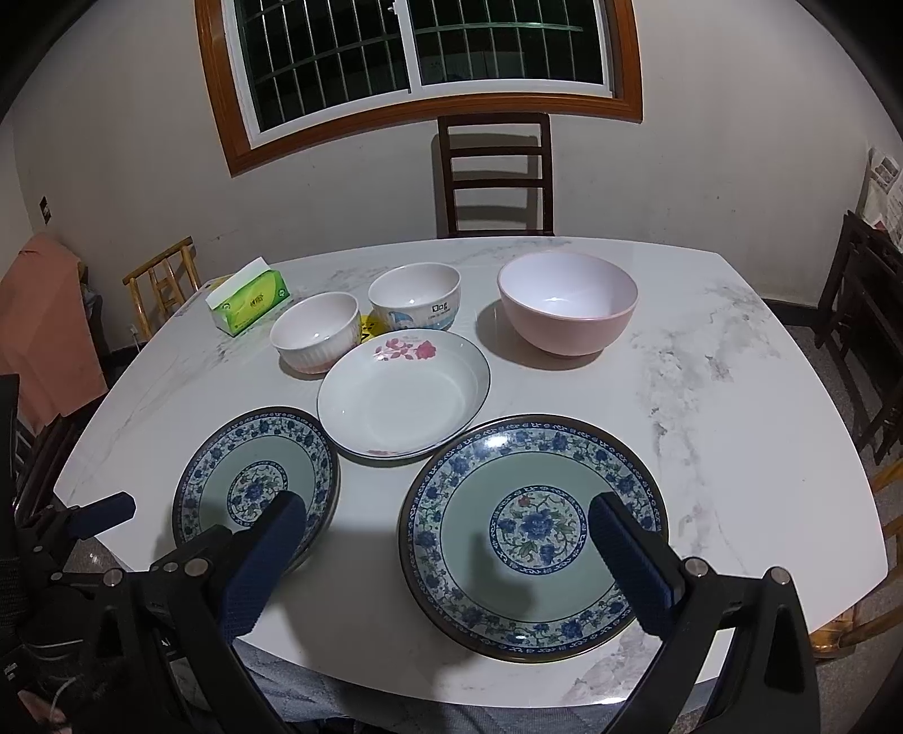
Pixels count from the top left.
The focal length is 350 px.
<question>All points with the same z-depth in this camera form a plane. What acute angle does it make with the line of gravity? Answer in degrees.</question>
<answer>42</answer>
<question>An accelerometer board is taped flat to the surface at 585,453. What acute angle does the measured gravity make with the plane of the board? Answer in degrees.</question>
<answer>66</answer>
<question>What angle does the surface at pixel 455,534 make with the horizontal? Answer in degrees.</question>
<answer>7</answer>
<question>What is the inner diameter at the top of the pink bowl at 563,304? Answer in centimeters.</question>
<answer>14</answer>
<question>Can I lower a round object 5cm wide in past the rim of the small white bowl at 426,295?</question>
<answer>yes</answer>
